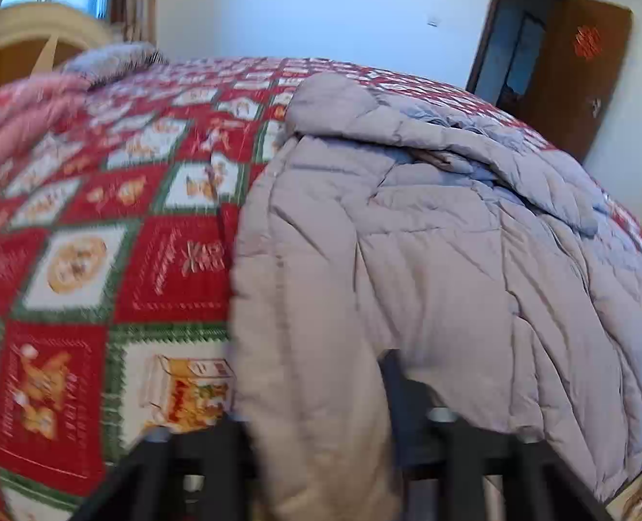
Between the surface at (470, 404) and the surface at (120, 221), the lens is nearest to the surface at (470, 404).
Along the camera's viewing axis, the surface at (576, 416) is 9.3 cm out.
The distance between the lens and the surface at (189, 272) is 17.1 cm.
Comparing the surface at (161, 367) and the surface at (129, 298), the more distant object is the surface at (129, 298).
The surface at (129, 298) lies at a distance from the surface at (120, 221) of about 8.3 cm.
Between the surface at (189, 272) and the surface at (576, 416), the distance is 23.4 cm.
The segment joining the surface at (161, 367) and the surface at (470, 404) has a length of 14.8 cm.
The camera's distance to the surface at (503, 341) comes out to 12.8 cm.
